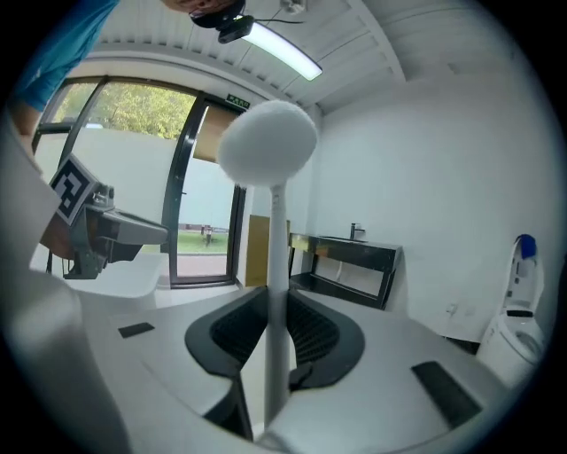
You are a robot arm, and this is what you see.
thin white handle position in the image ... [277, 293]
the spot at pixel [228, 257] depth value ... 1.784 m.
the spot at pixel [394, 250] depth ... 0.673 m.
